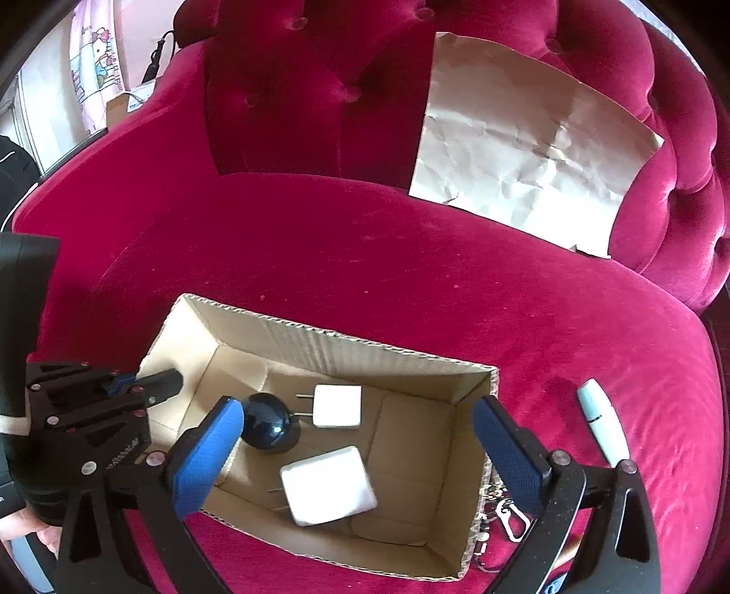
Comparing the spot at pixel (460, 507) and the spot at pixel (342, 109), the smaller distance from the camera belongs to the spot at pixel (460, 507).
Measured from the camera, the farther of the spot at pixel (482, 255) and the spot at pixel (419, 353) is the spot at pixel (482, 255).
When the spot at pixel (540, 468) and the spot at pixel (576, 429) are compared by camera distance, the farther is the spot at pixel (576, 429).
